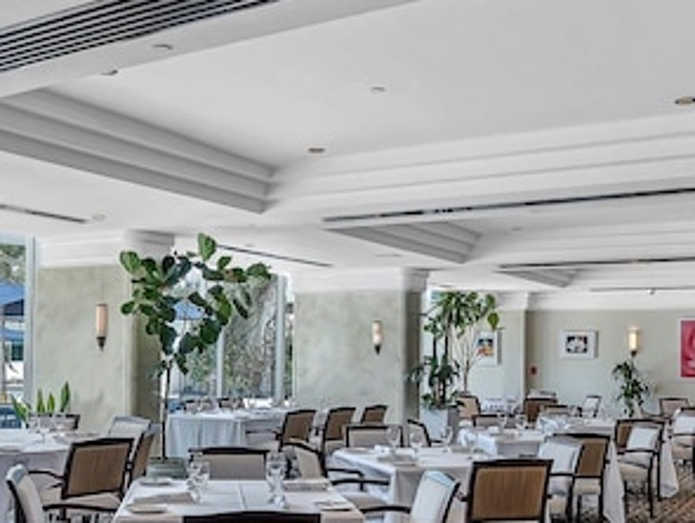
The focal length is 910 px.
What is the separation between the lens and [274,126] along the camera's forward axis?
7.02 meters

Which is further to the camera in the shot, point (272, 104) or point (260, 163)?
point (260, 163)

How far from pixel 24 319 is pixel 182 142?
4.88 metres

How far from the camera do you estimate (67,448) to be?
669 centimetres

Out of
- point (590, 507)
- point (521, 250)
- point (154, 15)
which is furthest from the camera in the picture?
point (521, 250)

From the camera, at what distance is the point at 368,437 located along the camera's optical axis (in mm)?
7605

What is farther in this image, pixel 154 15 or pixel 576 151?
pixel 576 151

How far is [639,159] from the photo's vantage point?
267 inches

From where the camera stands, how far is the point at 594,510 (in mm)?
8703

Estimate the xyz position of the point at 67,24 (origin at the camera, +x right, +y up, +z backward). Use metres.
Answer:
(-1.20, 1.00, -3.98)

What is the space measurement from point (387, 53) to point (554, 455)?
361 cm

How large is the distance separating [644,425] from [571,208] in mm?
2558

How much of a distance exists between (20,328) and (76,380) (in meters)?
1.30

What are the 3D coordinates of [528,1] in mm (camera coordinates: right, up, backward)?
(884, 1260, -4669)

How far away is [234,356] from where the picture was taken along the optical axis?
47.8 ft

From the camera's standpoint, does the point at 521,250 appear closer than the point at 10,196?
No

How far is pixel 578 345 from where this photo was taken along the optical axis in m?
18.0

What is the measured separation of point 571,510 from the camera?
6.50 metres

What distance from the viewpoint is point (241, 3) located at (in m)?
3.69

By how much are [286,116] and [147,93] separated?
1036mm

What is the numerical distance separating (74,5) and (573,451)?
5.06 metres

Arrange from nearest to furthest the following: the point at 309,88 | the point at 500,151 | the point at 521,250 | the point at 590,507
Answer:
the point at 309,88 → the point at 500,151 → the point at 590,507 → the point at 521,250

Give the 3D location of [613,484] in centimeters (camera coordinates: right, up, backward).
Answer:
(212, -178, -721)
